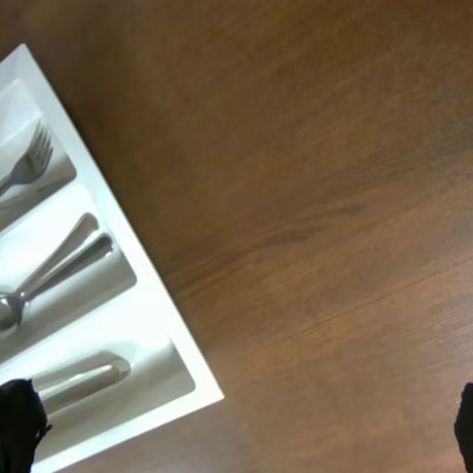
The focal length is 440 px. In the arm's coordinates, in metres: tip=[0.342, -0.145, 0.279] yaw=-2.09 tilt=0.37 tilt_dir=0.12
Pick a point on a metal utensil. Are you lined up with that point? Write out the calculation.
Metal utensil: pixel (30, 167)
Spot straight below the gripper: (324, 239)
Gap right in the picture ~ -0.279 m
Gap up in the picture ~ 0.063 m
Picture right, in the arm's axes = (cos(yaw), sin(yaw)) = (cos(-2.09), sin(-2.09)) = (-0.496, -0.868)
Picture up, in the arm's axes = (-sin(yaw), cos(yaw)) = (0.868, -0.496)
Move = gap right * picture right + gap up * picture up = -0.279 * (-0.496, -0.868) + 0.063 * (0.868, -0.496) = (0.193, 0.211) m
Target = tip + move = (0.342, -0.145) + (0.193, 0.211) = (0.535, 0.066) m
Length of the move = sqrt(0.193**2 + 0.211**2) = 0.286 m
Lined up (within 0.02 m)? 0.286 >= 0.02, so no
